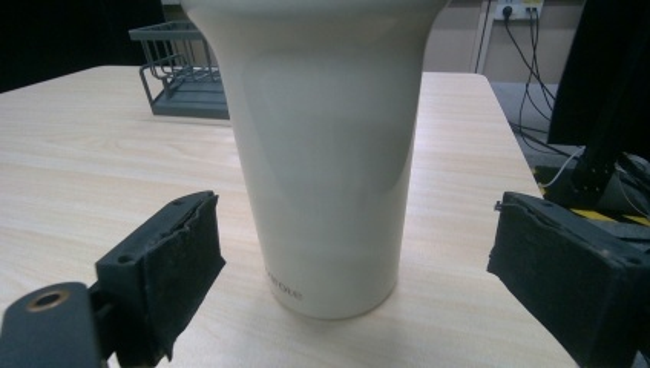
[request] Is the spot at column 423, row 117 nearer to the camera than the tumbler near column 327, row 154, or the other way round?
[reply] tumbler near column 327, row 154
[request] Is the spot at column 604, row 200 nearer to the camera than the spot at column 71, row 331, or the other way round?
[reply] spot at column 71, row 331
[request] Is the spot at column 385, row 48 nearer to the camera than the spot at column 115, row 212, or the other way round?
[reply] spot at column 385, row 48
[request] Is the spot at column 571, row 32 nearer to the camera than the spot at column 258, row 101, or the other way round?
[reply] spot at column 258, row 101
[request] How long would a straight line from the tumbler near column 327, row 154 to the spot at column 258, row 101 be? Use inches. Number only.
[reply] 1.2
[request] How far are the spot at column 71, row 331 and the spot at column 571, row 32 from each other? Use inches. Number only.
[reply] 74.6
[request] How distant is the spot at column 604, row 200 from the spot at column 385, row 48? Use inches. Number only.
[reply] 64.1
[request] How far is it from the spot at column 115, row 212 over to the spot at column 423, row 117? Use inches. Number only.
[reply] 13.4
